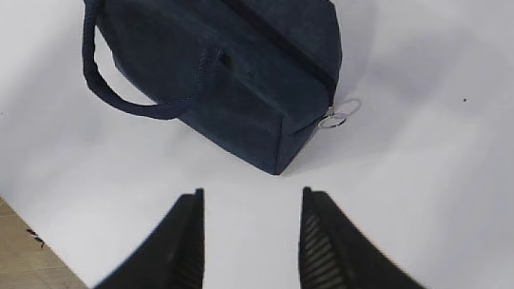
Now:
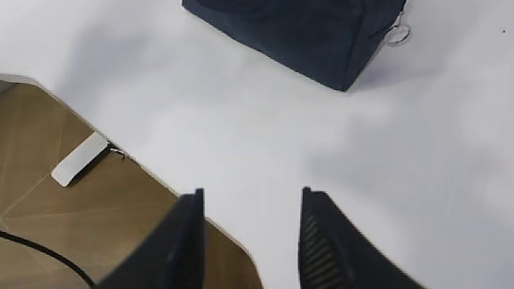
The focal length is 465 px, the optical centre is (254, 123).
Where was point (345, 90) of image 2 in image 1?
[278, 174]
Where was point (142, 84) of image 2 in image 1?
[67, 162]
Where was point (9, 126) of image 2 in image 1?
out of view
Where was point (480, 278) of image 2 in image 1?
out of view
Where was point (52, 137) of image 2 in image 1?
hidden
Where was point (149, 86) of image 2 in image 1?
[74, 164]
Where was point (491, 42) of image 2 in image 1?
[446, 115]
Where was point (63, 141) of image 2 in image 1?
hidden
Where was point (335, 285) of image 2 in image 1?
on the gripper
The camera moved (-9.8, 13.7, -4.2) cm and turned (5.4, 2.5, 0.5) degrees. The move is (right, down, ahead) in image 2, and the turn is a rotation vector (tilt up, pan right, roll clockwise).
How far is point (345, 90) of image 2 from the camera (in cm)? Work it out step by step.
Same point in image 1: (278, 174)
Lens distortion: small
Without the rotation = (278, 174) rotated by (-5.4, -2.5, -0.5) degrees = (259, 219)
Parallax in y = 219 − 90 = 129 px
Pixels from centre = 219 − 123 = 96 px
Depth = (focal length × move down − pixels from centre × move ahead) / parallax = (465 × 13.7 − 96 × (-4.2)) / 129 = (6370.5 − (-403.2)) / 129 = 6773.7 / 129 = 52.5 cm
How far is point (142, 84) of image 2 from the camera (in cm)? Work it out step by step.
Same point in image 1: (67, 162)
Lens distortion: small
Without the rotation = (67, 162) rotated by (-5.4, -2.5, -0.5) degrees = (41, 210)
Parallax in y = 210 − 84 = 126 px
Pixels from centre = 210 − 123 = 87 px
Depth = (focal length × move down − pixels from centre × move ahead) / parallax = (465 × 13.7 − 87 × (-4.2)) / 126 = (6370.5 − (-365.4)) / 126 = 6735.9 / 126 = 53.5 cm
